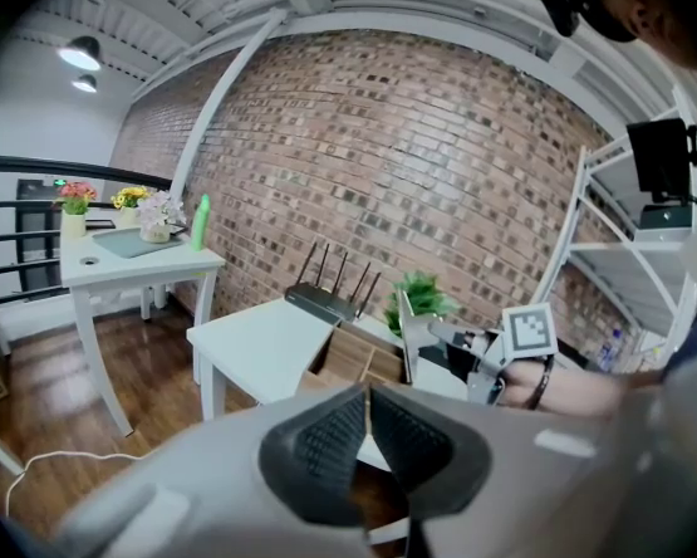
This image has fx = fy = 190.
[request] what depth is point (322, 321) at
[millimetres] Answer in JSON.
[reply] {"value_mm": 616}
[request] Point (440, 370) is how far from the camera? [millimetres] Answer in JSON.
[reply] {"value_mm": 597}
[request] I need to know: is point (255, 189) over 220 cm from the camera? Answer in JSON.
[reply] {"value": false}
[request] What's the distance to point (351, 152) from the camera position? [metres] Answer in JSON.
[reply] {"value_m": 0.783}
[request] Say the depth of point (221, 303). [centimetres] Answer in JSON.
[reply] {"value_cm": 108.3}
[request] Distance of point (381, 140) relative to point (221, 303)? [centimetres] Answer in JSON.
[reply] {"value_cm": 127.2}
